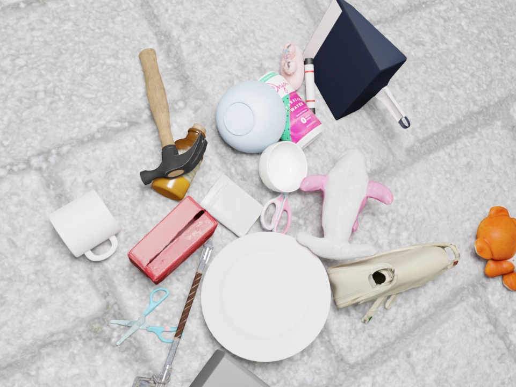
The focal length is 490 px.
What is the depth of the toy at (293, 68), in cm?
107.7
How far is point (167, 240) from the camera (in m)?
0.869
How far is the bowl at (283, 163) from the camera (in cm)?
100.8
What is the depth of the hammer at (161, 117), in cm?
97.9
